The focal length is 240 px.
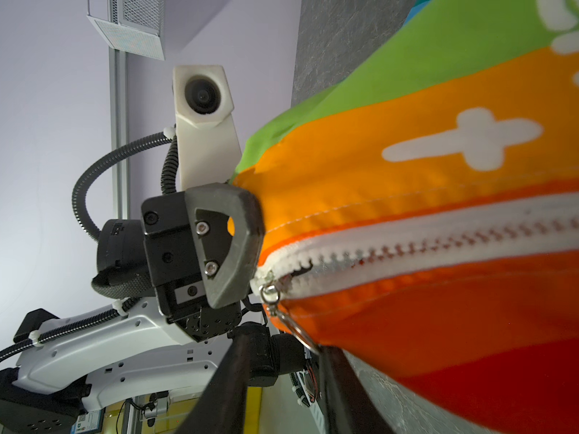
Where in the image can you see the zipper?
[421, 244]

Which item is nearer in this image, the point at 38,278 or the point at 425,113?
the point at 425,113

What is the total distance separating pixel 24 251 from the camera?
53.4 centimetres

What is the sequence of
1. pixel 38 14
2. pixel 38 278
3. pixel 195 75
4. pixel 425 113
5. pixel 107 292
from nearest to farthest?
1. pixel 425 113
2. pixel 195 75
3. pixel 107 292
4. pixel 38 14
5. pixel 38 278

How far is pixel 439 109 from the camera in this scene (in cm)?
6.9

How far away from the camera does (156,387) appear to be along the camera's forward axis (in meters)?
0.323

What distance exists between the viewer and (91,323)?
0.809 ft

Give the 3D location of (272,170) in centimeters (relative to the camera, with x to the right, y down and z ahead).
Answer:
(-0.6, -1.5, 8.5)

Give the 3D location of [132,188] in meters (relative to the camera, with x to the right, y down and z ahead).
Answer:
(-0.377, -0.065, 0.573)

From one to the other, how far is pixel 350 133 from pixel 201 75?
0.311ft

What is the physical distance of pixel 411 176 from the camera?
6.6 cm

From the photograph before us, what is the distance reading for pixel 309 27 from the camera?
490mm

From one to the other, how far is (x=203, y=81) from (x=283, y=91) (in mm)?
537

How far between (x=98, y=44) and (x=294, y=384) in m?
0.757

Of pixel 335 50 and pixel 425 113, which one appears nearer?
pixel 425 113

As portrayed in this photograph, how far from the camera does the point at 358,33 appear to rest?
0.336 meters

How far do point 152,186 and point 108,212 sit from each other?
11.1cm

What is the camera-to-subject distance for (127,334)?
0.795 feet
